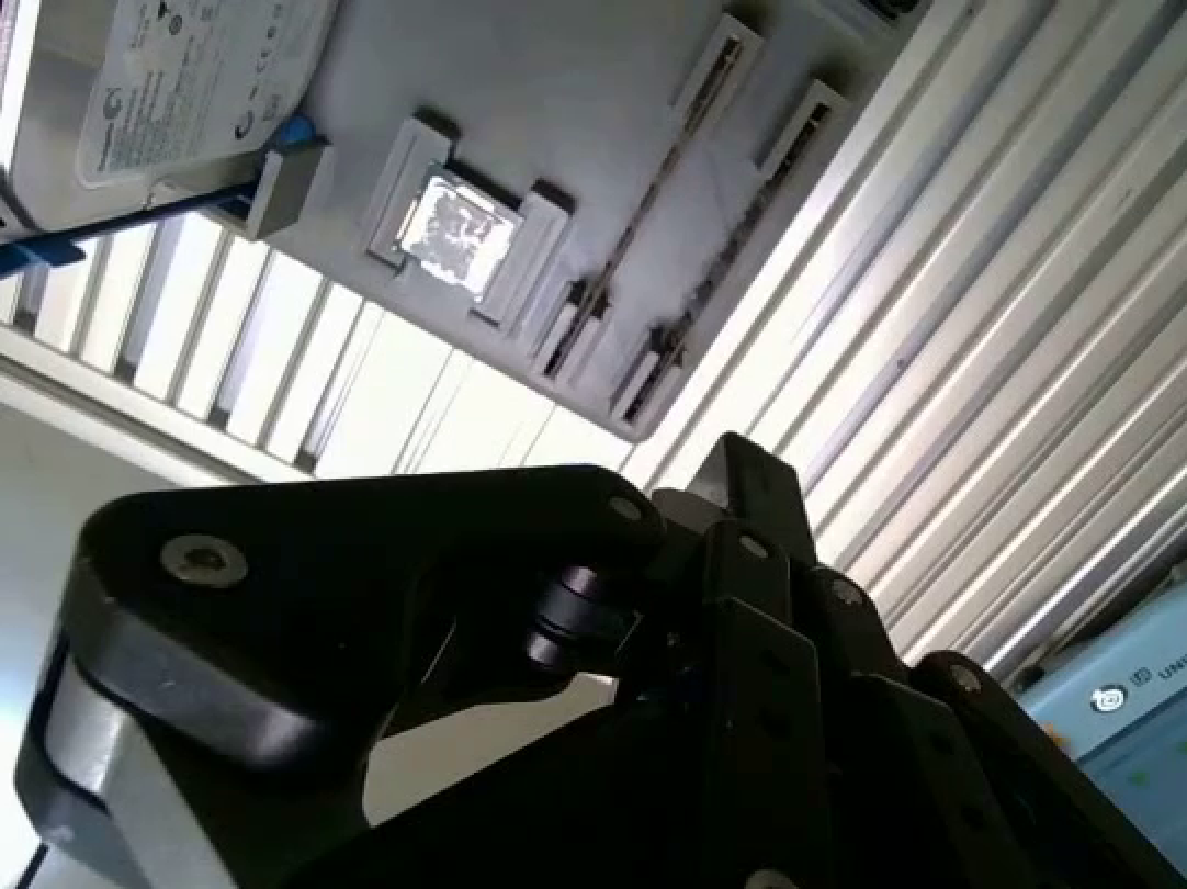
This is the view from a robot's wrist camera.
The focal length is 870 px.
<question>Give your best guess for how wide the square silver processor chip is.
A: 1.4 inches
B: 0.3 inches
C: 0.7 inches</question>
<answer>A: 1.4 inches</answer>
